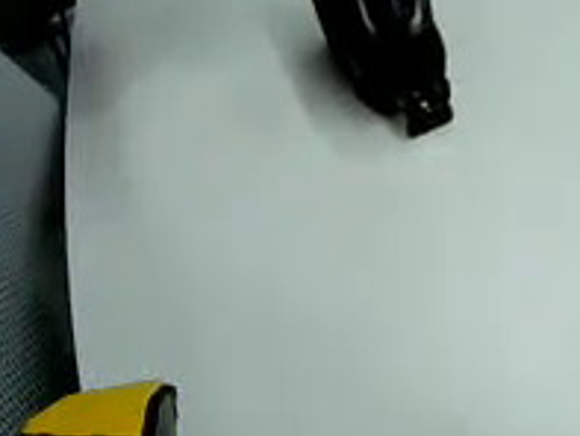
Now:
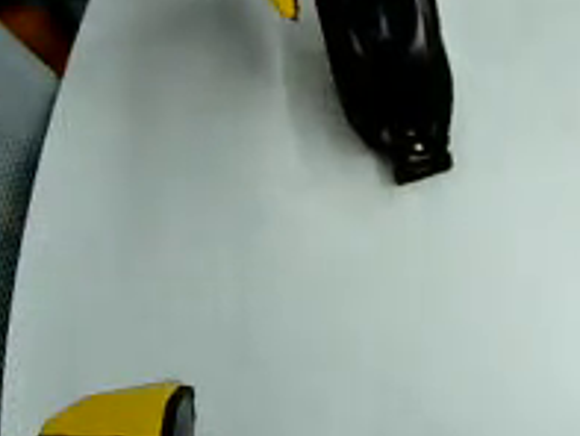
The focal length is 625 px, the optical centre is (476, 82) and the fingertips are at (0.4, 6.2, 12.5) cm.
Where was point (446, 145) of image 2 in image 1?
[447, 100]
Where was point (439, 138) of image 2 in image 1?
[442, 94]
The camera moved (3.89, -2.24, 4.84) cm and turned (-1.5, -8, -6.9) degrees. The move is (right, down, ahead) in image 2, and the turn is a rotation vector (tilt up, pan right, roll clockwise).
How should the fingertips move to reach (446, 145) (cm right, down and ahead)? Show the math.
In image 1: (447, 100)
Lens distortion: small
Corrected for the turn = (447, 100) rotated by (1.5, 8, 6.9) degrees = (533, 85)
Shift in x = 533 - 446 = 87 px
Pixels from centre = 533 - 476 = 57 px
Depth = (focal length · move right - pixels from centre · move ahead) / shift = (625 · 3.89 - 57 · 4.84) / 87 = (2431.25 - 275.88) / 87 = 2155.37 / 87 = 24.8 cm
Right of the camera = (x - centre x) · depth / focal length = (446 - 476) · 24.8 / 625 = -1.2 cm
Down from the camera = (y - centre y) · depth / focal length = (145 - 82) · 24.8 / 625 = 2.5 cm
From the fingertips = (right, down, depth) - fingertips = (-1.2, 2.5, 24.8) - (0.4, 6.2, 12.5) = (-1.6, -3.7, 12.3) cm
Between the fingers? no
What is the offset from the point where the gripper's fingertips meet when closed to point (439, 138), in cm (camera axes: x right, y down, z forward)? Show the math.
In image 1: (442, 94)
Lens distortion: small
Corrected for the turn = (442, 94) rotated by (1.5, 8, 6.9) degrees = (529, 79)
Shift in x = 529 - 439 = 90 px
Pixels from centre = 529 - 476 = 53 px
Depth = (focal length · move right - pixels from centre · move ahead) / shift = (625 · 3.89 - 53 · 4.84) / 90 = (2431.25 - 256.52) / 90 = 2174.73 / 90 = 24.2 cm
Right of the camera = (x - centre x) · depth / focal length = (439 - 476) · 24.2 / 625 = -1.4 cm
Down from the camera = (y - centre y) · depth / focal length = (138 - 82) · 24.2 / 625 = 2.2 cm
From the fingertips = (right, down, depth) - fingertips = (-1.4, 2.2, 24.2) - (0.4, 6.2, 12.5) = (-1.8, -4.0, 11.7) cm
Between the fingers? no
